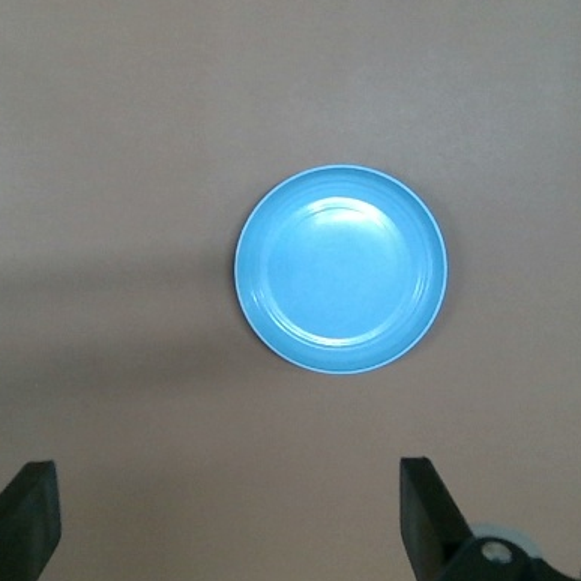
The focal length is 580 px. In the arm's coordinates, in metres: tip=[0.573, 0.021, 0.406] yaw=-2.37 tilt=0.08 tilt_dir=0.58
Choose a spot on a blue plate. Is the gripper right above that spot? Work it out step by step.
Blue plate: pixel (341, 252)
Spot straight below the gripper: (287, 276)
Offset right in the picture: about 0.052 m
Offset up in the picture: about 0.022 m
Picture right, in the arm's axes = (cos(yaw), sin(yaw)) = (cos(-2.37), sin(-2.37)) = (-0.717, -0.697)
Picture up, in the arm's axes = (-sin(yaw), cos(yaw)) = (0.697, -0.717)
Move = offset right * picture right + offset up * picture up = 0.052 * (-0.717, -0.697) + 0.022 * (0.697, -0.717) = (-0.022, -0.052) m
Goal = tip + move = (0.573, 0.021) + (-0.022, -0.052) = (0.551, -0.031) m
Distance to move = sqrt((-0.022)^2 + (-0.052)^2) = 0.056 m
Lined up (within 0.02 m)? 0.056 >= 0.02, so no
